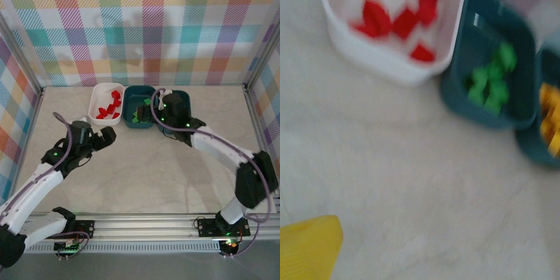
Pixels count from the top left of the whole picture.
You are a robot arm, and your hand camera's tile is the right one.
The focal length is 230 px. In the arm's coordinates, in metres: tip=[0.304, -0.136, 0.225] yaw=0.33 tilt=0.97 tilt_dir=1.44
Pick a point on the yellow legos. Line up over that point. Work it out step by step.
Yellow legos: at (557, 122)
Spot straight below the gripper: (355, 229)
Error right in the picture ~ 0.336 m
Error up in the picture ~ 0.193 m
Picture right, in the arm's axes = (cos(yaw), sin(yaw)) = (cos(0.33), sin(0.33)) = (0.946, 0.324)
Picture up, in the arm's axes = (-sin(yaw), cos(yaw)) = (-0.324, 0.946)
Move = error right * picture right + error up * picture up = 0.336 * (0.946, 0.324) + 0.193 * (-0.324, 0.946) = (0.255, 0.291) m
Target = tip + move = (0.304, -0.136) + (0.255, 0.291) = (0.559, 0.155) m
Distance to move = sqrt(0.255**2 + 0.291**2) = 0.387 m
Lined up already (within 0.02 m)? 0.387 >= 0.02, so no
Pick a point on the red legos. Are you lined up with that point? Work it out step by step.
Red legos: at (405, 23)
Spot straight below the gripper: (355, 229)
Error right in the picture ~ 0.023 m
Error up in the picture ~ 0.285 m
Picture right, in the arm's axes = (cos(yaw), sin(yaw)) = (cos(0.33), sin(0.33)) = (0.946, 0.324)
Picture up, in the arm's axes = (-sin(yaw), cos(yaw)) = (-0.324, 0.946)
Move = error right * picture right + error up * picture up = 0.023 * (0.946, 0.324) + 0.285 * (-0.324, 0.946) = (-0.071, 0.277) m
Target = tip + move = (0.304, -0.136) + (-0.071, 0.277) = (0.233, 0.141) m
Distance to move = sqrt((-0.071)**2 + 0.277**2) = 0.286 m
Lined up (within 0.02 m)? 0.286 >= 0.02, so no
